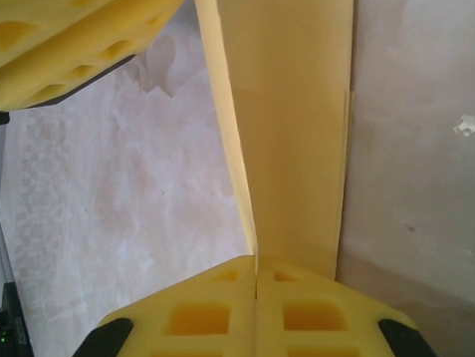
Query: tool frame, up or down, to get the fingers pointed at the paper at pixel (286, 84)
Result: up
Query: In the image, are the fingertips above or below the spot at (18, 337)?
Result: above
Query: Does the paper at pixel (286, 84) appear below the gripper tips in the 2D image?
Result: no
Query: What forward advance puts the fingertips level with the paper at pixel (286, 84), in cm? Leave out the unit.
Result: 1.6
